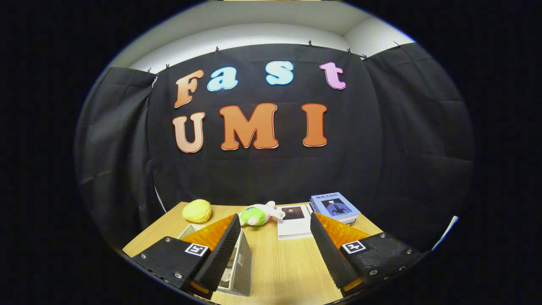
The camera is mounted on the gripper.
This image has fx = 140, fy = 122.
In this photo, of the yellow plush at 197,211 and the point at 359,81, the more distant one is the point at 359,81.
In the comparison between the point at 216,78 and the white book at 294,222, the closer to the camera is the white book at 294,222.
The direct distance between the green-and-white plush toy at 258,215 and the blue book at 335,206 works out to 12.8 in.
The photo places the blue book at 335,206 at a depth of 20.1 in.
